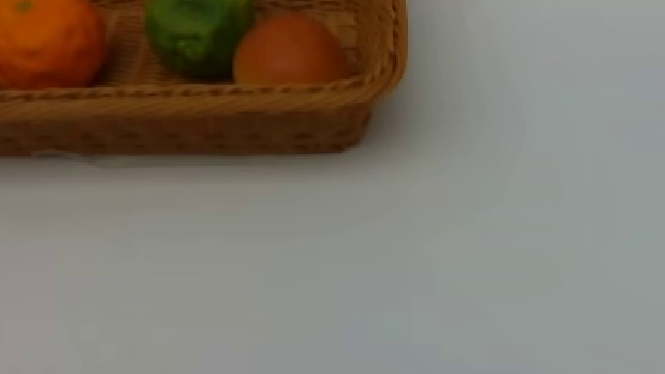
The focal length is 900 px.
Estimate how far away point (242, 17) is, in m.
0.563
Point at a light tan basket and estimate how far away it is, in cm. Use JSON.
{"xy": [186, 123], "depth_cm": 51.7}
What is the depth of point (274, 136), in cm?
53.6
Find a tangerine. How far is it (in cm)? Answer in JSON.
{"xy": [39, 32], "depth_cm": 53.3}
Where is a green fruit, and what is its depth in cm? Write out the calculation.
Position in the image: (200, 14)
Opposite edges: (145, 20), (253, 20)
Size in the image = 253 - 145 = 108 px
True size ≈ 6.4 cm
Distance from the camera = focal length * true size / size in the image = 900 * 6.4 / 108 = 53.3 cm
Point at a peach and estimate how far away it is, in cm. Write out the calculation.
Position in the image: (290, 50)
Opposite edges: (238, 48), (342, 48)
Size in the image = 342 - 238 = 104 px
True size ≈ 6.3 cm
Distance from the camera = focal length * true size / size in the image = 900 * 6.3 / 104 = 54.5 cm
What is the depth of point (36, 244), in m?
0.506
